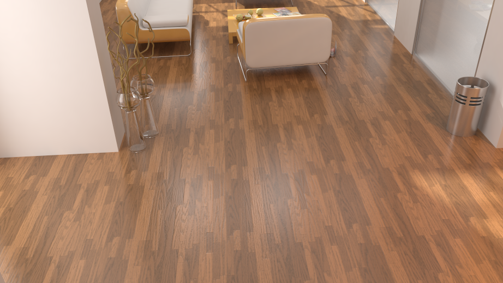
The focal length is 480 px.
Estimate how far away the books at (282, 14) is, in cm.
671.7
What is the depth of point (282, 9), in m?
6.854
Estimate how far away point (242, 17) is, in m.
6.516
